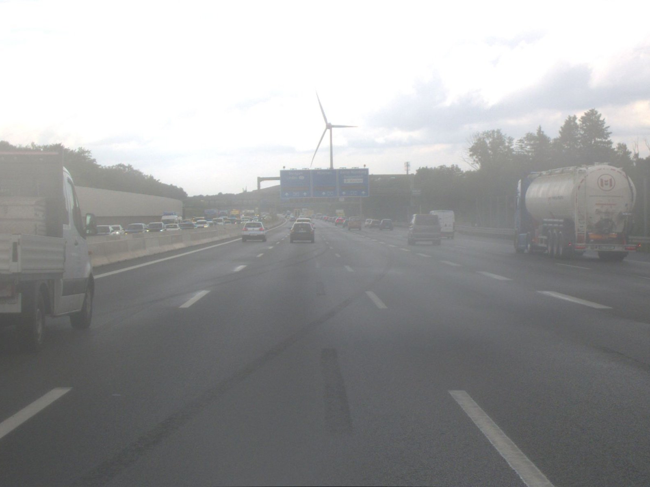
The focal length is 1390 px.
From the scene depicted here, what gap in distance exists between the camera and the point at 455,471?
850 cm

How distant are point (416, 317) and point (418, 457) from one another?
510 inches

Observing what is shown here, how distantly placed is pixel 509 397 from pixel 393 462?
11.6ft

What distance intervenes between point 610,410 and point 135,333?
890cm

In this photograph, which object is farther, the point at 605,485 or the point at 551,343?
the point at 551,343

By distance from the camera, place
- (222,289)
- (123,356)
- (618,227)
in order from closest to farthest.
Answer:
(123,356), (222,289), (618,227)

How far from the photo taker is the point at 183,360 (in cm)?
1542

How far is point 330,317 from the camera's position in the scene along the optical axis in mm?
21730

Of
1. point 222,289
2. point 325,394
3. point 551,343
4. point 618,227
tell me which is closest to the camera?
point 325,394

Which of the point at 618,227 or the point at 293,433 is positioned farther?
the point at 618,227

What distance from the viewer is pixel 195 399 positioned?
464 inches

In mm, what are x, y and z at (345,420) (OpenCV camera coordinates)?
(159, 1355, 10715)

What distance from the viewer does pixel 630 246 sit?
52.6m

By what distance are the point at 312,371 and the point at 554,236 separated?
47555 millimetres

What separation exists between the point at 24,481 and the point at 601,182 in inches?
1814

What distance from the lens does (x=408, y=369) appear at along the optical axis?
569 inches

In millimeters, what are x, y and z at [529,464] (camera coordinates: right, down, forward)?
(1297, 1389, 8813)

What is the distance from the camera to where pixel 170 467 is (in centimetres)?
871

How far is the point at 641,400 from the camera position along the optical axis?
1183 centimetres

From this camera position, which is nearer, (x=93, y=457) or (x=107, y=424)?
(x=93, y=457)

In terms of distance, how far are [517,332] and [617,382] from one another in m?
6.18

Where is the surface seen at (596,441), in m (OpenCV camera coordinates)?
(1.91, 1.38, 9.78)

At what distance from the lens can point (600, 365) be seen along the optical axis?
14874 mm
